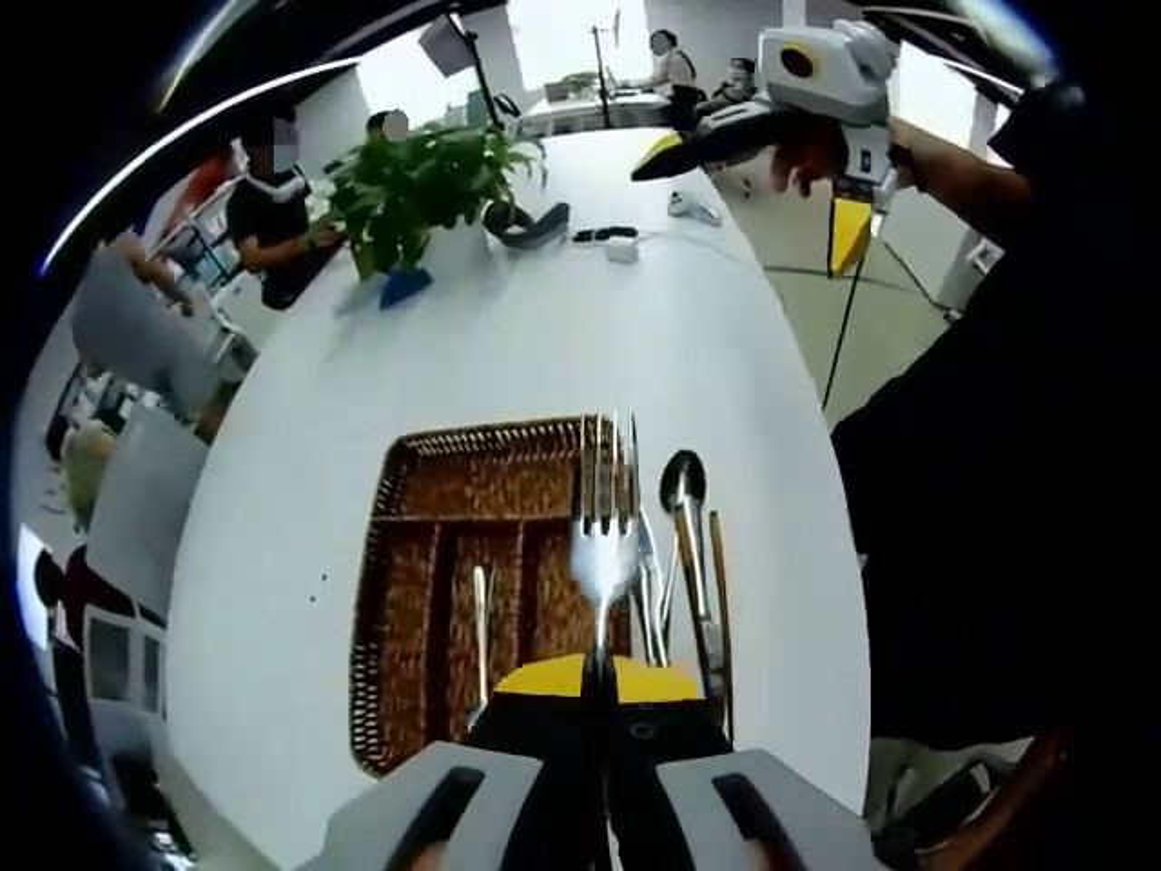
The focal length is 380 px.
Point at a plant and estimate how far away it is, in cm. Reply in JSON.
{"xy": [421, 182], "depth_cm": 39.4}
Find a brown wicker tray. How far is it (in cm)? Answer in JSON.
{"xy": [481, 494], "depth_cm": 38.8}
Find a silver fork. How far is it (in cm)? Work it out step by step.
Location: (606, 494)
Opposite edges: (572, 538), (637, 538)
Size in pixels = 637 - 572 = 65 px
Physical size ≈ 2.3 cm
Distance from the camera = focal length * physical size / size in pixels = 380 * 2.3 / 65 = 13.4 cm
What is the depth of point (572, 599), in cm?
32.6
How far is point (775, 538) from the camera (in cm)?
33.5
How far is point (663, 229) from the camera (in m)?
0.617
